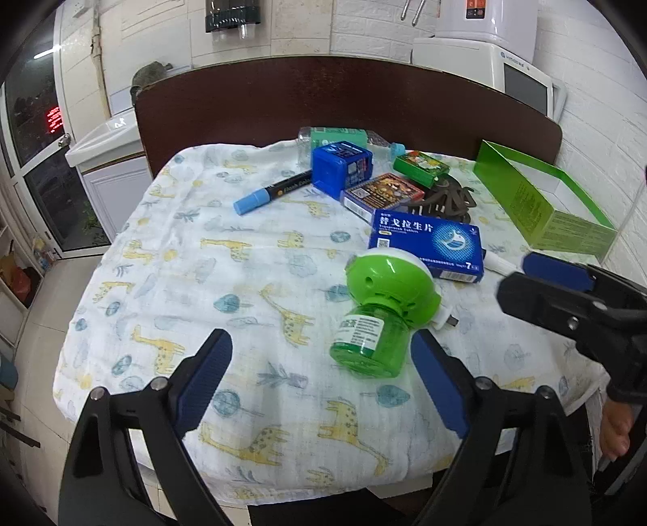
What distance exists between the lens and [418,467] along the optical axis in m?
0.104

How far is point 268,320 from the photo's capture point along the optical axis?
17.4cm

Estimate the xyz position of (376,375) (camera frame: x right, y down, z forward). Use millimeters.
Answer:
(32, 69, 141)

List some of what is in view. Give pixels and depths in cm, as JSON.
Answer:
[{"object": "worktop", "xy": [170, 291], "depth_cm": 18.5}]

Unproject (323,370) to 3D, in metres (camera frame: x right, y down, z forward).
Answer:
(-0.001, 0.068, 0.150)

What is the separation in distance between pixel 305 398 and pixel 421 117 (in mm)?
390

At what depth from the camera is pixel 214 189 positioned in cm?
29.5

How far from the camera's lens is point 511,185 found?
272 millimetres

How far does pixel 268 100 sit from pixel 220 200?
162 millimetres

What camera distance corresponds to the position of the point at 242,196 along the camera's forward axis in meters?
0.283

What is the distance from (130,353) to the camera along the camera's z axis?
14.2cm

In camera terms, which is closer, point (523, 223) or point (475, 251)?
point (475, 251)

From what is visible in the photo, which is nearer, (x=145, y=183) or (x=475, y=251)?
(x=475, y=251)

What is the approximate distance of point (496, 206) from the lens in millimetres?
300

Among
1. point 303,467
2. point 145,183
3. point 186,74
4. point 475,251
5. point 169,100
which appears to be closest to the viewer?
point 303,467

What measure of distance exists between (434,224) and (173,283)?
241 millimetres

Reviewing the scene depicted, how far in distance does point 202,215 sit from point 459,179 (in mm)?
379

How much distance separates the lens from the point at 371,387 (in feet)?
0.465
